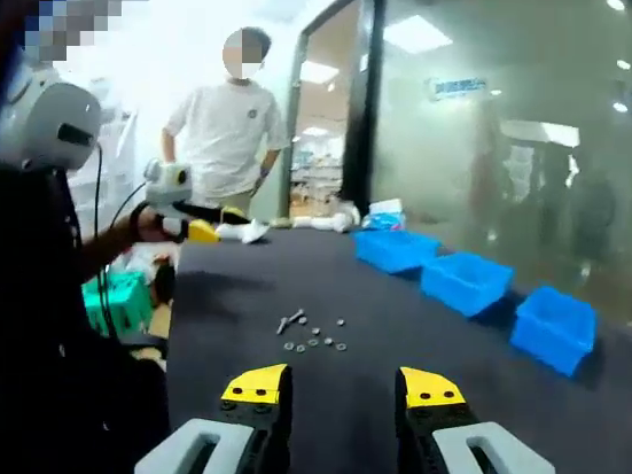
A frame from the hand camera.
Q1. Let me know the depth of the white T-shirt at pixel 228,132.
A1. About 103.1 centimetres.

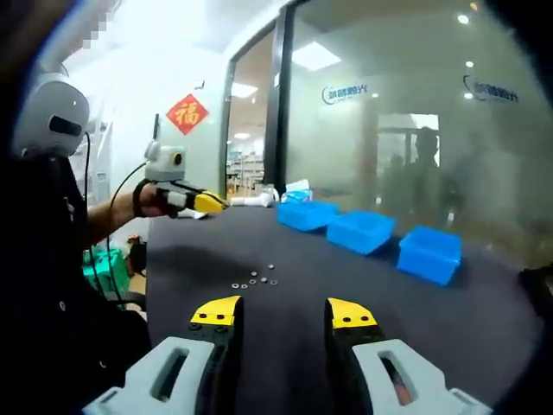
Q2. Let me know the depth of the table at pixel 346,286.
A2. About 24.0 centimetres.

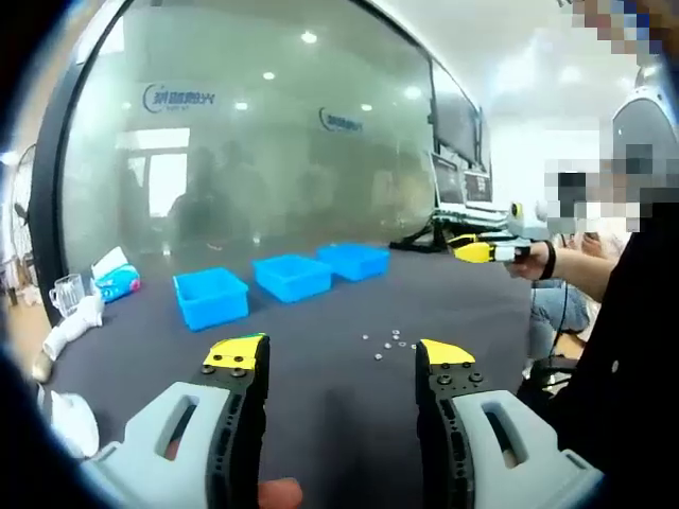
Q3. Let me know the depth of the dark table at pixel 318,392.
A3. About 18.7 centimetres.

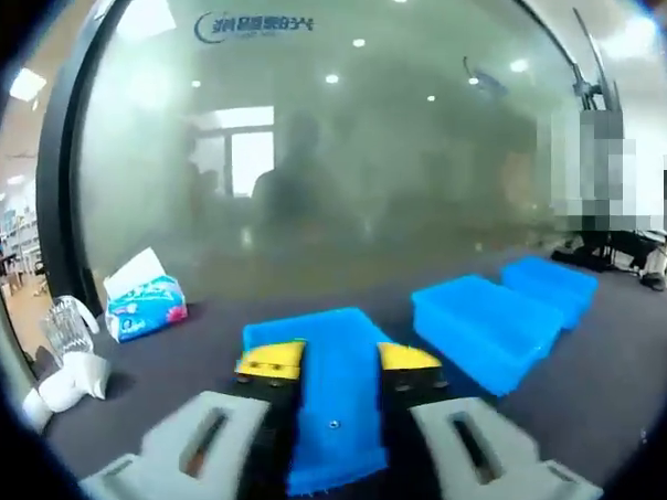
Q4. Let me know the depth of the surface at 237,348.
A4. About 25.0 centimetres.

